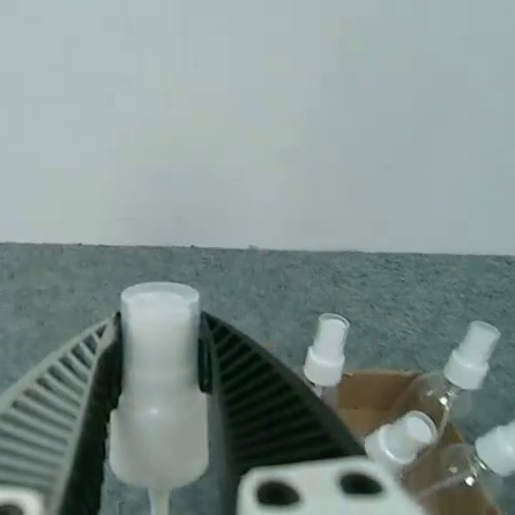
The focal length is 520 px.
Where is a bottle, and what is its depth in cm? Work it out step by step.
Position in the image: (325, 356)
Edges: (306, 356), (343, 363)
Size in pixels = sqrt((343 - 306)^2 + (363 - 356)^2) = 38 px
True size ≈ 2.3 cm
Depth = focal length * true size / size in pixels = 520 * 2.3 / 38 = 31.5 cm
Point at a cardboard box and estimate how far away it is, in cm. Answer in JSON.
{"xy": [368, 393], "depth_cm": 40.8}
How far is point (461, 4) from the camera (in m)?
0.44
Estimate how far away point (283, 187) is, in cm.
53.7
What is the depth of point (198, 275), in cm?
50.2
